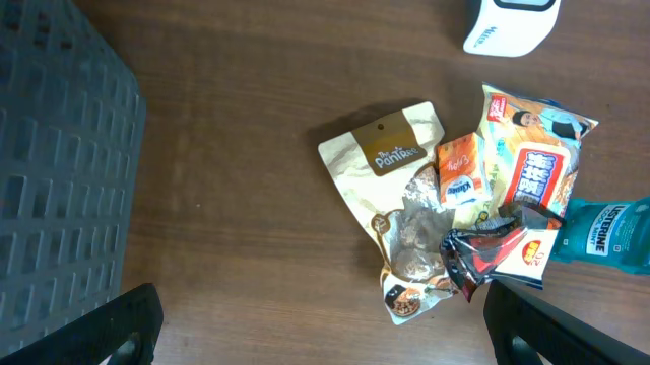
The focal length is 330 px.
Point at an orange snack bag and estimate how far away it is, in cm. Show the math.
Position in the image: (465, 189)
Endpoints: (457, 139), (467, 202)
Size in the image = √((467 − 457)² + (202 − 139)²) = 64 px
Real size ≈ 7.3 cm
Distance = focal length × real size / size in the image = 330 × 7.3 / 64 = 37.6 cm
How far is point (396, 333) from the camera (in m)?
0.39
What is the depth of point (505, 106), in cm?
35.6
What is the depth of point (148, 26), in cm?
41.1
